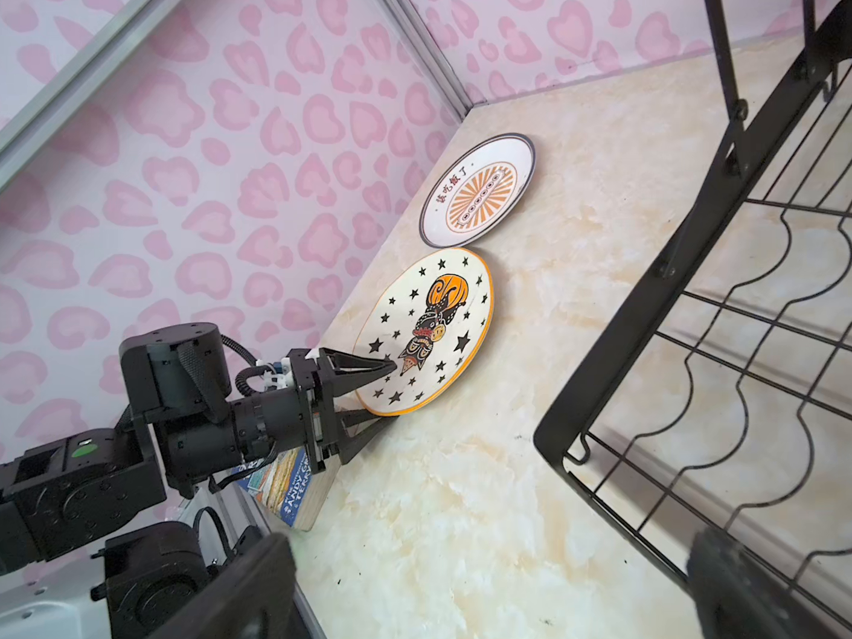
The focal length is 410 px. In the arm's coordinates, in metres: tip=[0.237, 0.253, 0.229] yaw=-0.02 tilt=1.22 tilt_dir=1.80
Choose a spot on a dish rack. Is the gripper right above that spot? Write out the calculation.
Dish rack: pixel (663, 266)
Where the gripper would land: (691, 623)
Offset right in the image ≈ 0.054 m, after correcting for the viewing angle (in raw pixels, the point is left of the landing spot)
Offset up in the image ≈ 0.189 m
Image right, in the arm's axes = (cos(yaw), sin(yaw)) = (cos(-0.02), sin(-0.02)) = (1.000, -0.020)
Image up, in the arm's axes = (-sin(yaw), cos(yaw)) = (0.020, 1.000)
Move = offset right · image right + offset up · image up = 0.054 · (1.000, -0.020) + 0.189 · (0.020, 1.000) = (0.058, 0.188) m
Goal = tip + move = (0.237, 0.253) + (0.058, 0.188) = (0.295, 0.441) m
Length of the move = √(0.058² + 0.188²) = 0.197 m
Lined up (within 0.02 m)? 0.197 ≥ 0.02, so no
